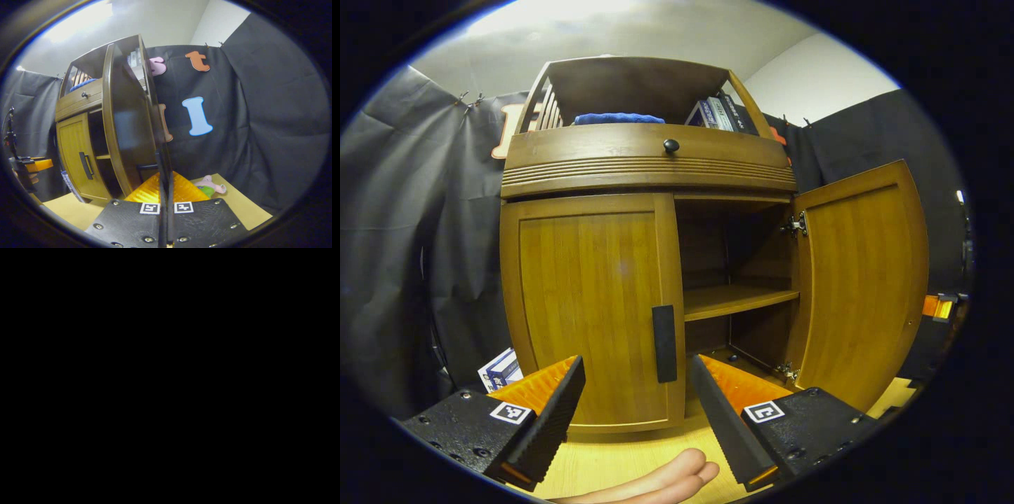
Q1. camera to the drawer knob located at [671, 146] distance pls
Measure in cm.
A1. Roughly 31.9 centimeters.

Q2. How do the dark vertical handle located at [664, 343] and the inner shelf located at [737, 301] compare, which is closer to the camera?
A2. The dark vertical handle.

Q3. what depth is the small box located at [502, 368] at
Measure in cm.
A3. Roughly 26.2 centimeters.

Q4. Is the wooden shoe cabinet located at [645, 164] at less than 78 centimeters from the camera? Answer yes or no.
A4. Yes.

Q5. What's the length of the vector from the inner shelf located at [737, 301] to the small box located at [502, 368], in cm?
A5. Roughly 46.9 centimeters.

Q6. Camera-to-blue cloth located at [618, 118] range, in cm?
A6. Roughly 34.3 centimeters.

